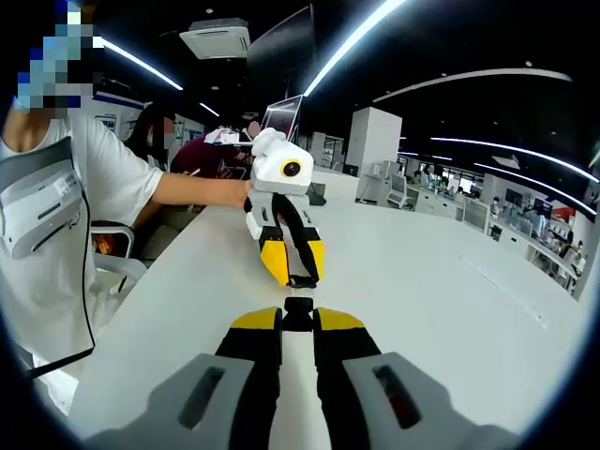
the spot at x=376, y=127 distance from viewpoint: 4.323 meters.
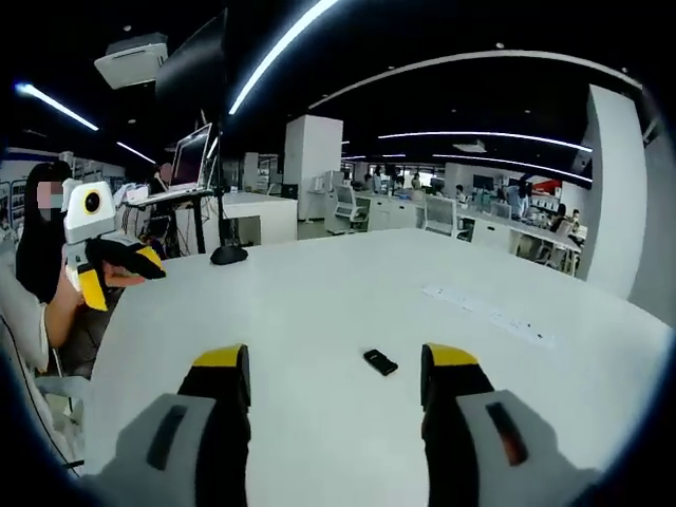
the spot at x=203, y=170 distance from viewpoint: 0.646 meters.
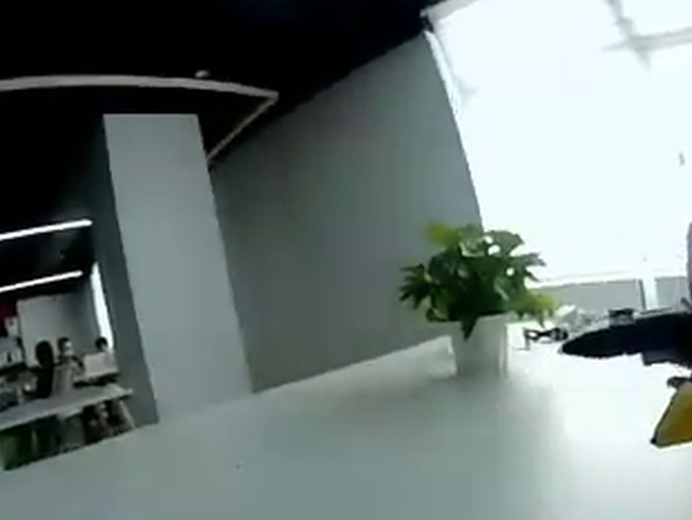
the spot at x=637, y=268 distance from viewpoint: 2.070 meters.
